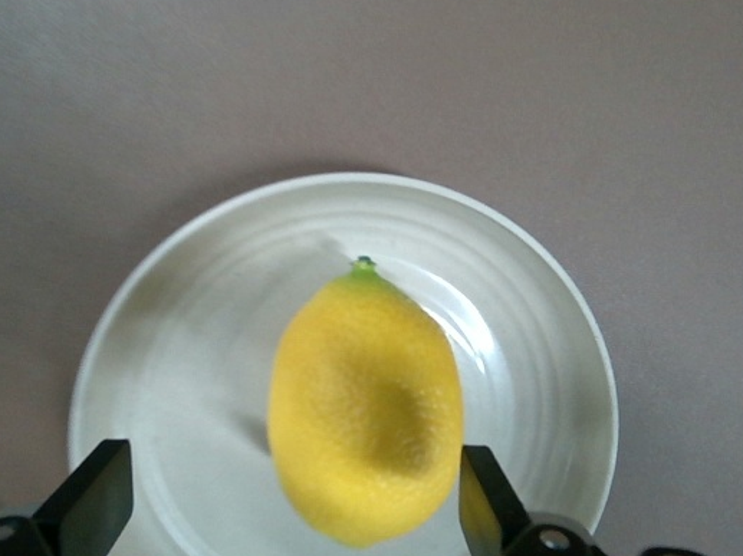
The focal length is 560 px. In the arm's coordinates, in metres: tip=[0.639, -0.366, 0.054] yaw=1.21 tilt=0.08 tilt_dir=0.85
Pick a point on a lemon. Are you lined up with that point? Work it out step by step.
Lemon: pixel (364, 411)
Going straight down, the gripper lands at: (297, 471)
Gap right in the image: about 0.019 m
Gap up in the image: about 0.020 m
Image right, in the arm's axes = (cos(yaw), sin(yaw)) = (cos(1.21), sin(1.21)) = (0.353, 0.936)
Image up, in the arm's axes = (-sin(yaw), cos(yaw)) = (-0.936, 0.353)
Move = gap right * image right + gap up * image up = 0.019 * (0.353, 0.936) + 0.020 * (-0.936, 0.353) = (-0.012, 0.025) m
Target = tip + move = (0.639, -0.366) + (-0.012, 0.025) = (0.627, -0.341) m
Distance to move = sqrt((-0.012)^2 + 0.025^2) = 0.028 m
Lined up (within 0.02 m)? 0.028 >= 0.02, so no
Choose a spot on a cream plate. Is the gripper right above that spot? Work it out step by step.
Cream plate: pixel (173, 382)
Going straight down, the gripper lands at: (297, 471)
Gap right in the image: about -0.045 m
Gap up in the image: about 0.013 m
Image right, in the arm's axes = (cos(yaw), sin(yaw)) = (cos(1.21), sin(1.21)) = (0.353, 0.936)
Image up, in the arm's axes = (-sin(yaw), cos(yaw)) = (-0.936, 0.353)
Move = gap right * image right + gap up * image up = -0.045 * (0.353, 0.936) + 0.013 * (-0.936, 0.353) = (-0.028, -0.038) m
Target = tip + move = (0.639, -0.366) + (-0.028, -0.038) = (0.611, -0.404) m
Distance to move = sqrt((-0.028)^2 + (-0.038)^2) = 0.047 m
Lined up (within 0.02 m)? 0.047 >= 0.02, so no
